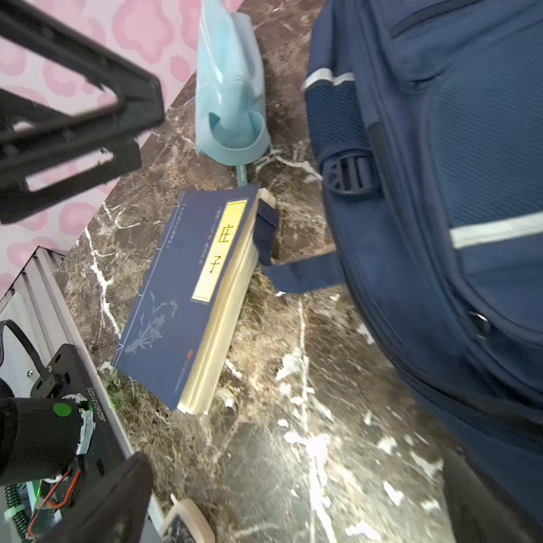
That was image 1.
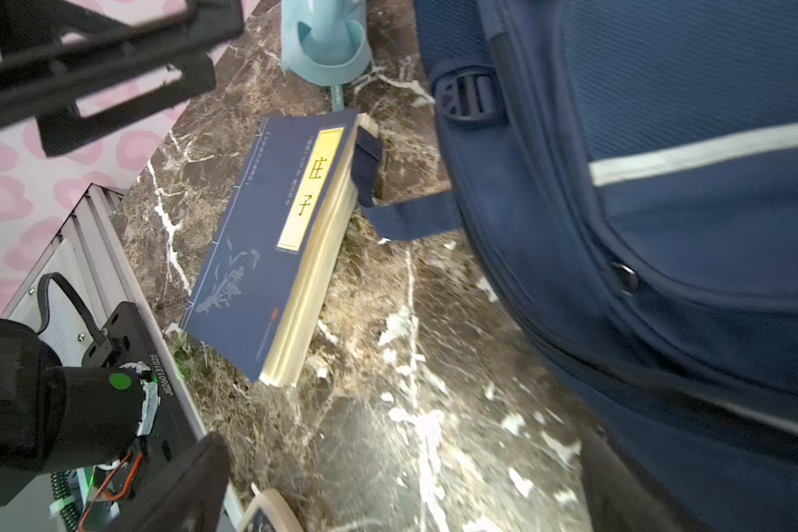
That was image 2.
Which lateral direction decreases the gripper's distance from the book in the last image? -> Left
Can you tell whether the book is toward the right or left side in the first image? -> Left
